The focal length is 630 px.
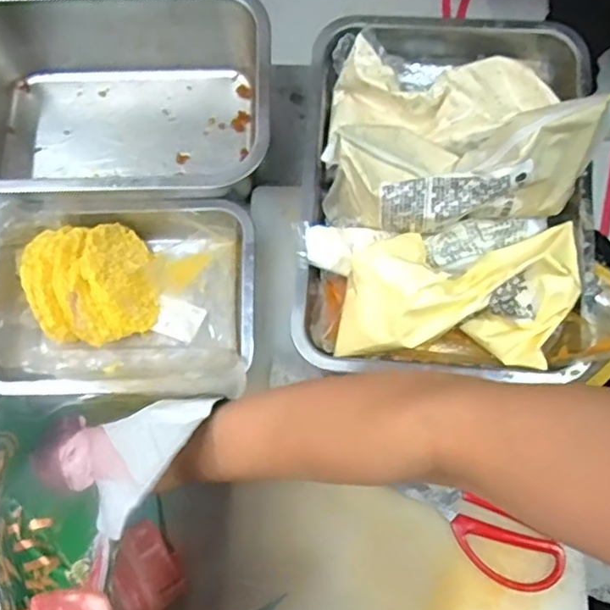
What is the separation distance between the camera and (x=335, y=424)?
1.113ft

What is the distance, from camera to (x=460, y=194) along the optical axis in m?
0.528

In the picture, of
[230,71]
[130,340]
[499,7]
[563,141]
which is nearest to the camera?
[563,141]

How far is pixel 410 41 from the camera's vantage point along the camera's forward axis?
65.3cm

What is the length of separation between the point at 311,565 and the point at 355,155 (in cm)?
34.4

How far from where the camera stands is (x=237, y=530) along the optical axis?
1.712 ft

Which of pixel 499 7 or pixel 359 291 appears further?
pixel 499 7

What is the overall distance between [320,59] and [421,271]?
240 millimetres

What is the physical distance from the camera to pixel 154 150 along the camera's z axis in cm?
67.6

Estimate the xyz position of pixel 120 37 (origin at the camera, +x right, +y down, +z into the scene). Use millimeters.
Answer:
(-187, -271, 654)

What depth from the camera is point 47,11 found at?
2.065 ft

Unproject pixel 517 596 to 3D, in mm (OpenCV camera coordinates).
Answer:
(176, 241, 512)

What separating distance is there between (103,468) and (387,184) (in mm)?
313

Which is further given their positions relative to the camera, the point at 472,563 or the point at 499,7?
the point at 499,7

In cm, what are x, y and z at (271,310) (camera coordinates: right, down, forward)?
(-3.2, 0.5, 59.8)

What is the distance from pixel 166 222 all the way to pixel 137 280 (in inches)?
2.52

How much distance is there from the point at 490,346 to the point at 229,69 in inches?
15.70

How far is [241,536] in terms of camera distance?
0.521 m

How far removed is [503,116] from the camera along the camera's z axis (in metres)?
0.593

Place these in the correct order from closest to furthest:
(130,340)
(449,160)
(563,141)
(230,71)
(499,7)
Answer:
(563,141) → (449,160) → (130,340) → (230,71) → (499,7)

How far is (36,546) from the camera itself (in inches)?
17.85

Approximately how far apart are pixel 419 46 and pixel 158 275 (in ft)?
1.155
